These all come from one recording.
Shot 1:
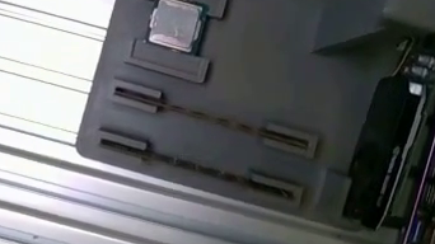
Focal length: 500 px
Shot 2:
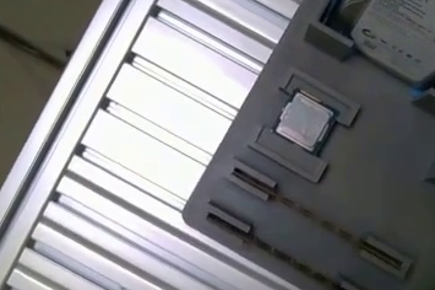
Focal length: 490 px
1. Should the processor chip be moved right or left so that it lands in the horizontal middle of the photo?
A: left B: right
A
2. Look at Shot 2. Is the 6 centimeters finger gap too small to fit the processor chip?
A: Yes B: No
B
